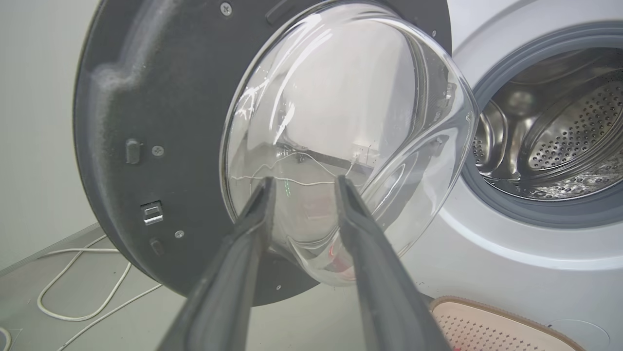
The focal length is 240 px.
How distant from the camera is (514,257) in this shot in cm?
46.9

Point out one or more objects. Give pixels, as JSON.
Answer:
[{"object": "white cable", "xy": [80, 319]}, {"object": "glass bowl", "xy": [340, 136]}]

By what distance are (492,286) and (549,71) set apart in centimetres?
57.2

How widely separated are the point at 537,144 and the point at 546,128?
2.02 inches

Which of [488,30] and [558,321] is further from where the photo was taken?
[558,321]

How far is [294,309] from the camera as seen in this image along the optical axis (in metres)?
0.61

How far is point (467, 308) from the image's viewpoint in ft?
1.56

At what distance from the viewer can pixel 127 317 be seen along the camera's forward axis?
601 mm

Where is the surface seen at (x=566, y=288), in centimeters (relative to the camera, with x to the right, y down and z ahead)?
(50.6, 23.6, 44.0)

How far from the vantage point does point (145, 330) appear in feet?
1.89

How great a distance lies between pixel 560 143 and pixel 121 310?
1.29m

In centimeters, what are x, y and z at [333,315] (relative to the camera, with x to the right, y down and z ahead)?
(6.0, 37.0, 59.8)

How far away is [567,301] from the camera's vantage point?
447mm

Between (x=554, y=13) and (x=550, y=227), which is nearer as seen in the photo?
(x=554, y=13)

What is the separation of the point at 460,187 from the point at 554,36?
0.941 feet

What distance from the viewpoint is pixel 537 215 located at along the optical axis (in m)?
0.44

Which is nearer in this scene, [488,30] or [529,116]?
[488,30]

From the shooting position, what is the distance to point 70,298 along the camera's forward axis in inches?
25.06
